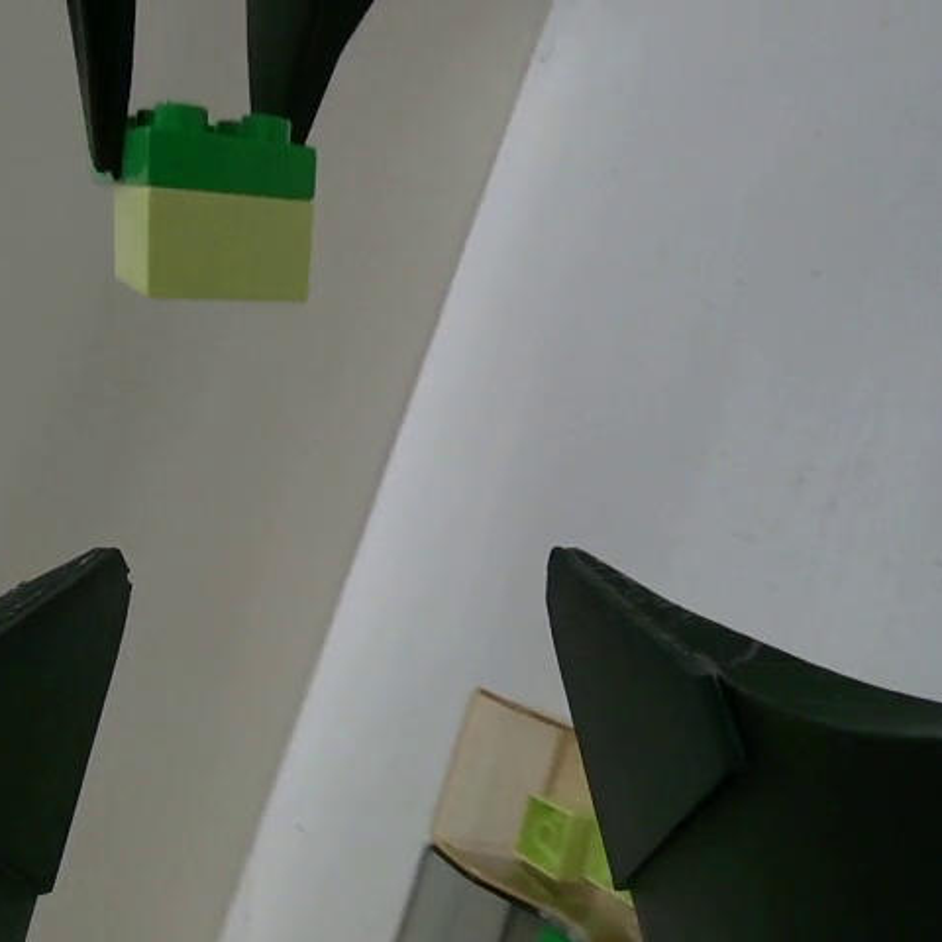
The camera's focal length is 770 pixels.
**Which side of the photo is the pale yellow-green lego located at (187, 244) not on, right or left?**
Right.

**To put the green brick located at (173, 148) at the image centre by turning the camera, should the camera turn left or right?**
Left.

